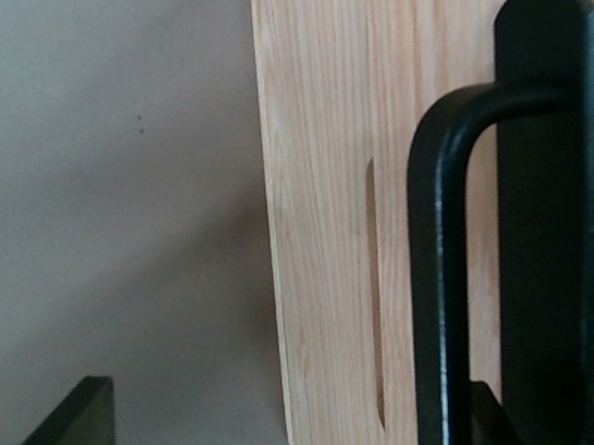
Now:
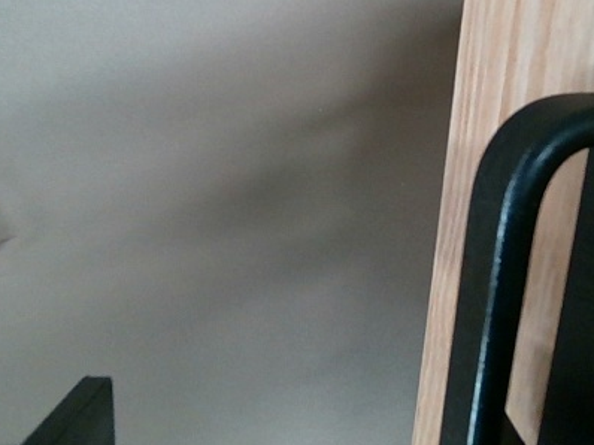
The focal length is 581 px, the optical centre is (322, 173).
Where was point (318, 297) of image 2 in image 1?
out of view
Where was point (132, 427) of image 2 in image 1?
out of view
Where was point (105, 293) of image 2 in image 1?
out of view
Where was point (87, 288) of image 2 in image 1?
out of view
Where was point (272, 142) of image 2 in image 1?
out of view
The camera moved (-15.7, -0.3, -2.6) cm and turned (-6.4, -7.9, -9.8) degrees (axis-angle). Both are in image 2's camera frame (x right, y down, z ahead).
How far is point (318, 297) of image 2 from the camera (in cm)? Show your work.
Match in image 1: out of view, so can't triangulate
Depth ≈ 38.0 cm
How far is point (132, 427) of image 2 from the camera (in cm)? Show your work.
Match in image 1: out of view, so can't triangulate
Depth ≈ 37.4 cm
